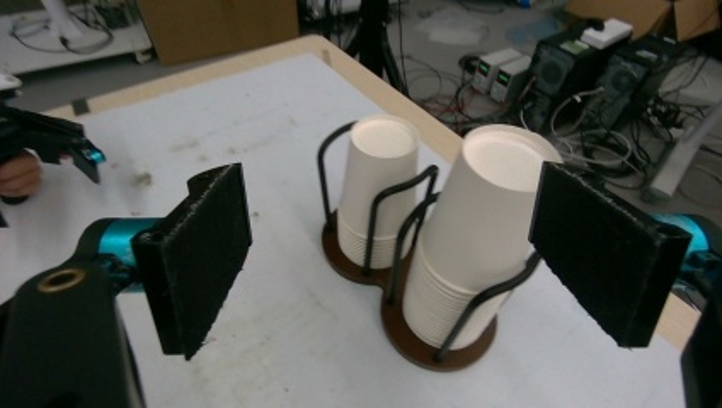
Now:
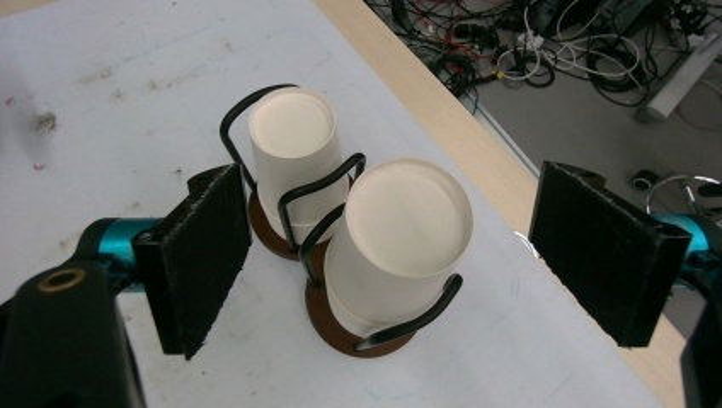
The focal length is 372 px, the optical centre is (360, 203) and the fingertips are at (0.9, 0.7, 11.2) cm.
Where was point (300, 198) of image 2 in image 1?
[390, 197]
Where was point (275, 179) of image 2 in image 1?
[369, 180]
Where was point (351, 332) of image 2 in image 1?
[429, 342]
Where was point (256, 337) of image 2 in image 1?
[335, 354]
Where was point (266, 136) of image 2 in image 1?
[364, 143]
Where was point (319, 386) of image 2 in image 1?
[402, 401]
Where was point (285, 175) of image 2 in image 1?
[378, 177]
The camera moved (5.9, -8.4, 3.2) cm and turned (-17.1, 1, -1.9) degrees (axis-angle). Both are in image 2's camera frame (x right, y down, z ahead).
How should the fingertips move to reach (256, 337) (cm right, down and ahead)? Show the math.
In image 1: (335, 354)
Lens distortion: small
With the camera's turn undone = (335, 354) rotated by (17.1, -1, 1.9) degrees = (328, 235)
Shift in y = 235 - 337 = -102 px
Pixels from centre = 235 - 203 = 32 px
Depth = (focal length × move down - pixels from centre × move ahead) / shift = (372 × (-8.4) - 32 × 3.2) / (-102) = (-3124.8 - 102.4) / (-102) = -3227.2 / (-102) = 31.6 cm
Right of the camera = (x - centre x) × depth / focal length = (256 - 360) × 31.6 / 372 = -8.8 cm
Down from the camera = (y - centre y) × depth / focal length = (337 - 203) × 31.6 / 372 = 11.4 cm
Offset = (right, down, depth) - fingertips = (-8.8, 11.4, 31.6) - (0.9, 0.7, 11.2) = (-9.7, 10.7, 20.4) cm
Between the fingers? no
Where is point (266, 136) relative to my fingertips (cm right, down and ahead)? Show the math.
In image 1: (364, 143)
Lens distortion: small
With the camera's turn undone = (364, 143) rotated by (17.1, -1, 1.9) degrees = (362, 20)
Shift in y = 20 - 136 = -116 px
Pixels from centre = 20 - 203 = -183 px
Depth = (focal length × move down - pixels from centre × move ahead) / shift = (372 × (-8.4) - (-183) × 3.2) / (-116) = (-3124.8 - (-585.6)) / (-116) = -2539.2 / (-116) = 21.9 cm
Right of the camera = (x - centre x) × depth / focal length = (266 - 360) × 21.9 / 372 = -5.5 cm
Down from the camera = (y - centre y) × depth / focal length = (136 - 203) × 21.9 / 372 = -3.9 cm
Offset = (right, down, depth) - fingertips = (-5.5, -3.9, 21.9) - (0.9, 0.7, 11.2) = (-6.4, -4.6, 10.7) cm
Between the fingers? no
